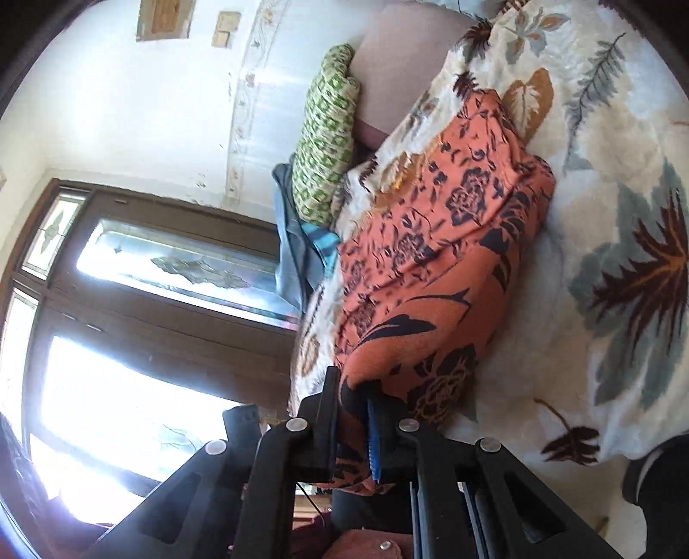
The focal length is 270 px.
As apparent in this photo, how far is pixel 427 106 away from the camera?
1.445 ft

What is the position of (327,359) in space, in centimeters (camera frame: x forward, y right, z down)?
(58.8, -5.0, 12.8)

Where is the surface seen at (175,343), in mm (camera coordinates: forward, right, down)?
(1070, -838, 196)

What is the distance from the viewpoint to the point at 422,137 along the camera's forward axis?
1.436 ft

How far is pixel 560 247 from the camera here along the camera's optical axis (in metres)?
0.145

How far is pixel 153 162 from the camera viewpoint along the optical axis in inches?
42.32

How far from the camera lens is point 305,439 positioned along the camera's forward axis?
0.248 feet

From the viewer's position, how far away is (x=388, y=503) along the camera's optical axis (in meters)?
0.359

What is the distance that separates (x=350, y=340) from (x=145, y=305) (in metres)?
1.178

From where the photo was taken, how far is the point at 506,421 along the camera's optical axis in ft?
0.565

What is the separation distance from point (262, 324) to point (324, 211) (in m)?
0.717

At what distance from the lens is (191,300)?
117.9 cm

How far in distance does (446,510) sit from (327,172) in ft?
2.632

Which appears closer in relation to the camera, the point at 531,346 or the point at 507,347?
the point at 531,346

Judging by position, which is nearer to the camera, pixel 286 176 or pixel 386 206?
pixel 386 206

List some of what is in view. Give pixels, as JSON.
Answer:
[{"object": "dark wooden-framed window", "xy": [142, 310]}]

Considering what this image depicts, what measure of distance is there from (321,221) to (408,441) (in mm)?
840

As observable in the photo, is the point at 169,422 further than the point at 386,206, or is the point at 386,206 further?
the point at 169,422
